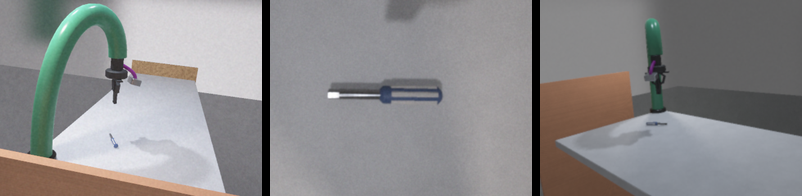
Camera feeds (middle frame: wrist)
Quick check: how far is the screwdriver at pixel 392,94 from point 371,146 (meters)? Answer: 0.065 m
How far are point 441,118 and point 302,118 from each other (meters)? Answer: About 0.136 m apart.
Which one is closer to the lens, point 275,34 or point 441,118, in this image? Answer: Point 275,34.
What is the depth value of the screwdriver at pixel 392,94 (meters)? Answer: Approximately 0.212 m.
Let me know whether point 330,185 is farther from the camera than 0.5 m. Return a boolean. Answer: False
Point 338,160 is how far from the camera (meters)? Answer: Somewhere near 0.243 m.
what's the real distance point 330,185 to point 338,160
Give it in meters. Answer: Best guess: 0.030 m.
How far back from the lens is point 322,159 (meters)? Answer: Roughly 0.240 m.
